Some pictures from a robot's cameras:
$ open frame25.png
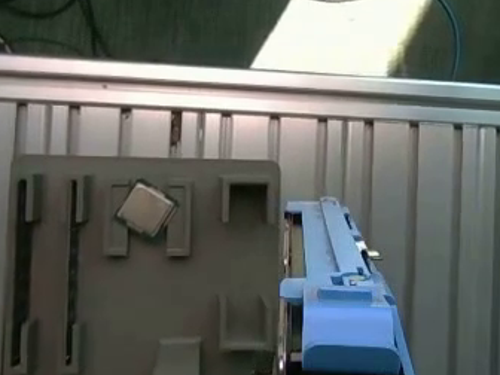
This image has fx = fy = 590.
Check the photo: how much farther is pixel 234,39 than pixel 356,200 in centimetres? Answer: 83.1
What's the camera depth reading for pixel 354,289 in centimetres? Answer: 12.4
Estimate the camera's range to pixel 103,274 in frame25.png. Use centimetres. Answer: 47.0
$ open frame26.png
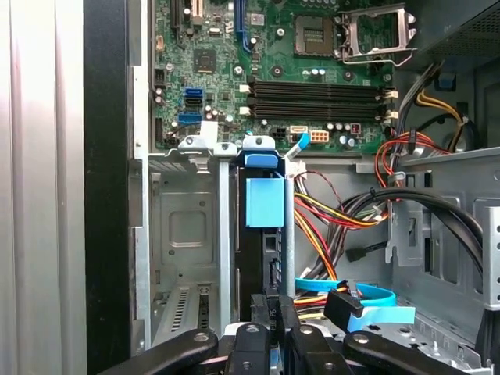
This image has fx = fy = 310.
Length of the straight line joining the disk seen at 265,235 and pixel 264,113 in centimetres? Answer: 16.4
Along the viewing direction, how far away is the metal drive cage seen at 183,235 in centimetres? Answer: 31.0
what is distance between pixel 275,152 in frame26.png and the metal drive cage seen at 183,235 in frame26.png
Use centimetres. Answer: 17.8
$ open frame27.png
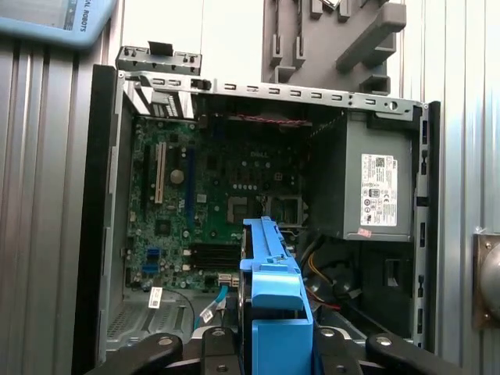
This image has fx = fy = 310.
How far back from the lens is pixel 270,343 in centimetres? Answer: 10.9
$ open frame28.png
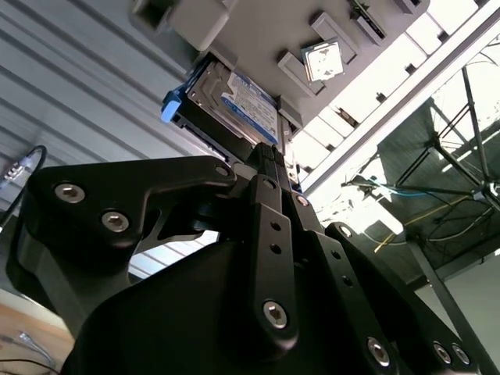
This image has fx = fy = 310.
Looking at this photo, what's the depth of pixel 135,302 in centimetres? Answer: 6.1
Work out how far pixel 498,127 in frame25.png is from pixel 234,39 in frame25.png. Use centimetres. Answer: 90.8
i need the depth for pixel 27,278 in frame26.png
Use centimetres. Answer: 29.5
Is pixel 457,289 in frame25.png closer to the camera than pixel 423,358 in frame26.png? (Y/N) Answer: N
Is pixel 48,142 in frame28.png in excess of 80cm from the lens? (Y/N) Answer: N
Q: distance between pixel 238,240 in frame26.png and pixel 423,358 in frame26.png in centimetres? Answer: 9.8
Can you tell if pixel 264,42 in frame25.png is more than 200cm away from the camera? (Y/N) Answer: N
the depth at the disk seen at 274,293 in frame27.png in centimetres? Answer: 11.1
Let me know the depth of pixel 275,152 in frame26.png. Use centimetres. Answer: 16.5
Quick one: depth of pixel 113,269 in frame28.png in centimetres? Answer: 7.4
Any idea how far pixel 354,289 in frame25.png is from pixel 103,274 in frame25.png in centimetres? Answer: 37.4
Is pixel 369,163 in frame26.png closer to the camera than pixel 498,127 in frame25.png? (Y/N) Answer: Y
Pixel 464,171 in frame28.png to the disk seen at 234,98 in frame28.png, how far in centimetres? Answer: 110.3
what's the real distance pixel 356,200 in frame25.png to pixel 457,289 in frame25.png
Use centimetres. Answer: 11.8
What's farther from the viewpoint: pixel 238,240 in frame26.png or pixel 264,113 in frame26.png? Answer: pixel 264,113 in frame26.png
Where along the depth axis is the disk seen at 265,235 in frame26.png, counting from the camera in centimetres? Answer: 16.8
